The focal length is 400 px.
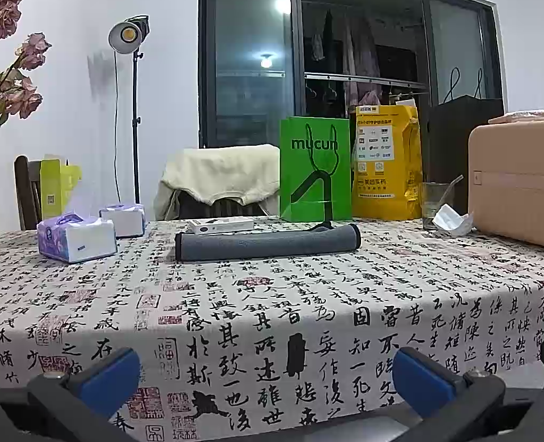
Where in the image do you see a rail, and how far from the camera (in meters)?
[367, 80], 3.498 meters

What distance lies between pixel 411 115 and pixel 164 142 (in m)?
1.60

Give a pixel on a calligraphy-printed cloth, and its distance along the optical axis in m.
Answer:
(269, 303), 0.397 m

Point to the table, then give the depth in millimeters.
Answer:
[323,319], 364 millimeters

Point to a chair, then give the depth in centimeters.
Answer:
(222,181), 182.9 centimeters

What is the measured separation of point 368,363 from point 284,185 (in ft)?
2.33

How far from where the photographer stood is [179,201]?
5.830 feet

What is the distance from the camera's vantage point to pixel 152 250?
0.68 meters

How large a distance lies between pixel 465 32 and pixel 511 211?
2.78 meters

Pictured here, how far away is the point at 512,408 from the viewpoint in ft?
0.24

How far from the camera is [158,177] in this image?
2224 millimetres

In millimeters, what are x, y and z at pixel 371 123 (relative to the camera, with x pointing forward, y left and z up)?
(1019, -266, 264)

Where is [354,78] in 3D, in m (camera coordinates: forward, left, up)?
(3.505, -0.771, 1.336)

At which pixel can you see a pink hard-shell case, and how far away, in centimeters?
[535, 186], 61.3 centimeters

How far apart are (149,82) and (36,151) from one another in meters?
1.13

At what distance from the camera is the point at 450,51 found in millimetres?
2726

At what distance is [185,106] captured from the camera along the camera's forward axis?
2.29m

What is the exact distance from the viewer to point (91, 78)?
1.91m

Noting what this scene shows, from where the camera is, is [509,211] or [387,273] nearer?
[387,273]

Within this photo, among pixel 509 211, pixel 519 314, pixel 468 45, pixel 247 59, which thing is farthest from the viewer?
pixel 468 45

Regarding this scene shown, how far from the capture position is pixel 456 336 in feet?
1.31

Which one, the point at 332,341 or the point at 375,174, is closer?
the point at 332,341
